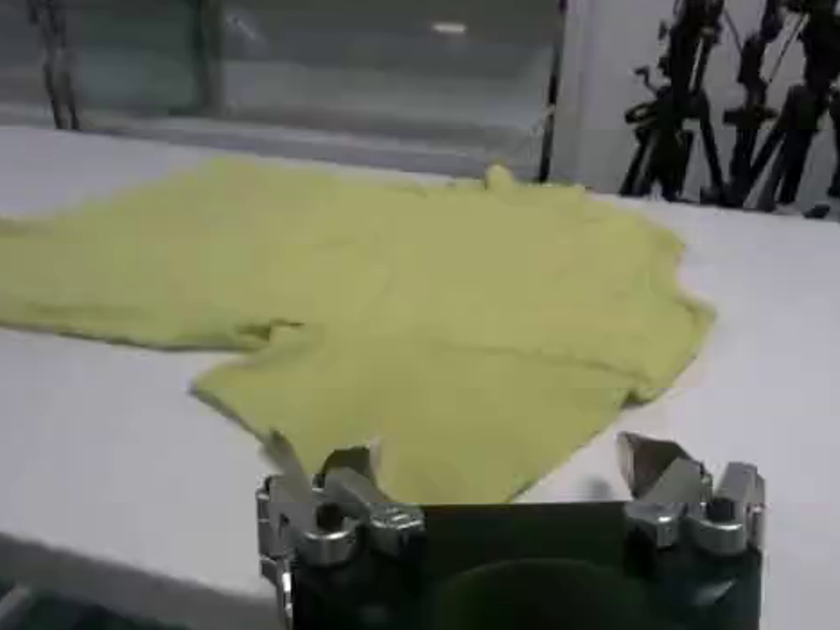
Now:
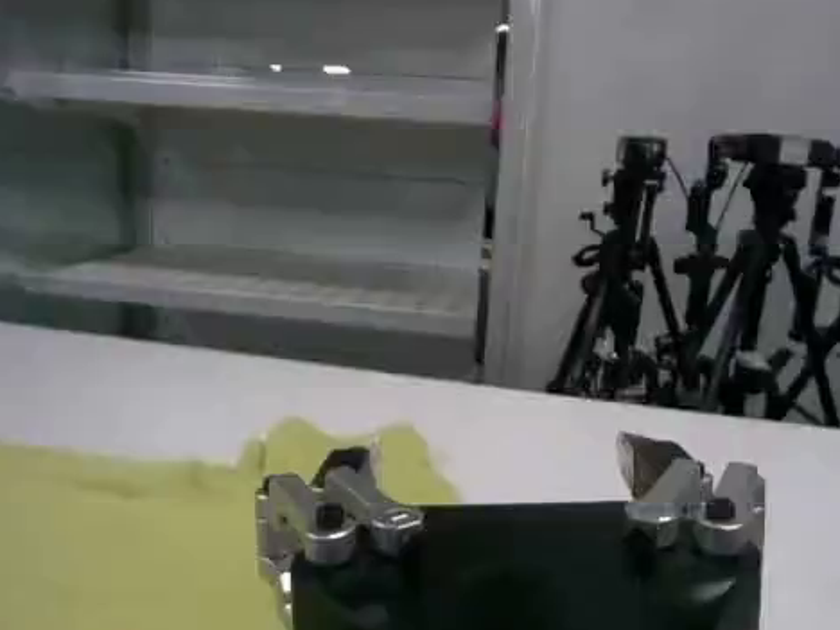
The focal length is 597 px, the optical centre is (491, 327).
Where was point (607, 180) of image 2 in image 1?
[664, 33]
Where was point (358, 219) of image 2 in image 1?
[419, 78]
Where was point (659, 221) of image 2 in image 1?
[711, 75]
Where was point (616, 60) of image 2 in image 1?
out of view
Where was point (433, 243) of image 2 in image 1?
[491, 102]
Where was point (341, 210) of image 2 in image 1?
[404, 69]
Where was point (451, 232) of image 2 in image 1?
[508, 91]
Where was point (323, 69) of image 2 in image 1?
out of view
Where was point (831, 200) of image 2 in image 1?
out of view
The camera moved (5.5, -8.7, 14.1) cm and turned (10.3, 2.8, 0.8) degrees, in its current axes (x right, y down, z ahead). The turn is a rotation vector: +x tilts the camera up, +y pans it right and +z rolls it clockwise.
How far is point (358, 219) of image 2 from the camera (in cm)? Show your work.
Same point in image 1: (419, 78)
Lens distortion: small
Corrected for the turn = (419, 78) rotated by (-10.3, -2.8, -0.8) degrees = (391, 196)
Shift in x = 391 − 358 = 33 px
Pixels from centre = 391 − 491 = -100 px
Depth = (focal length × move right − pixels from centre × move ahead) / shift = (597 × 5.5 − (-100) × 14.1) / 33 = (3283.5 − (-1410)) / 33 = 4693.5 / 33 = 142.2 cm
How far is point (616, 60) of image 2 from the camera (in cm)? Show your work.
Same point in image 1: out of view, so can't triangulate
Depth ≈ 141.6 cm
